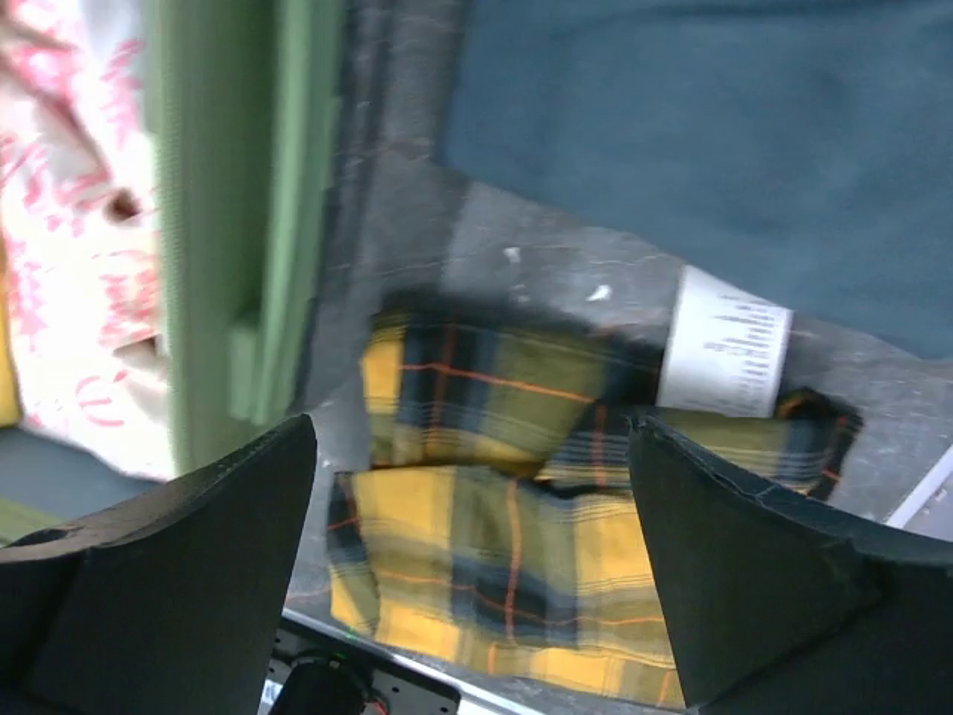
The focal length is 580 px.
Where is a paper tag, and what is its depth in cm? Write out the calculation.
Position in the image: (722, 364)
Opposite edges: (670, 335), (784, 357)
Apparent size = sqrt((784 - 670)**2 + (357 - 335)**2) = 116 px
Physical size ~ 5.0 cm
Distance from the camera = focal length * physical size / apparent size = 580 * 5.0 / 116 = 25.0 cm
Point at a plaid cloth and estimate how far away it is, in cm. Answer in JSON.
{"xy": [487, 547], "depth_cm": 30.8}
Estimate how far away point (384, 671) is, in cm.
44.5
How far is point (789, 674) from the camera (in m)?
0.074
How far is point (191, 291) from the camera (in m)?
0.196
